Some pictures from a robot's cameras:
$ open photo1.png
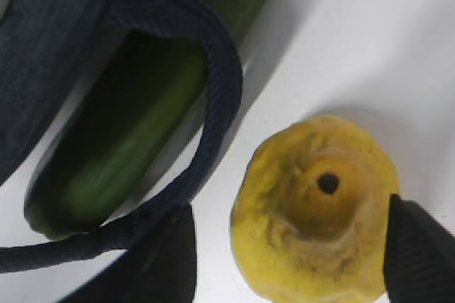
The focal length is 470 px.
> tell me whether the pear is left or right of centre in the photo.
right
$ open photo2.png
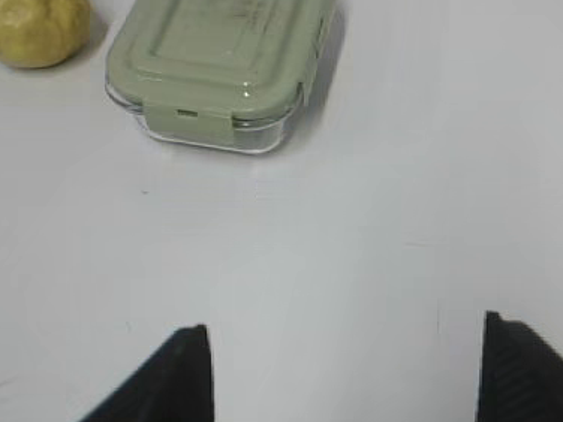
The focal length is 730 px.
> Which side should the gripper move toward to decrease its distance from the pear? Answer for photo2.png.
left
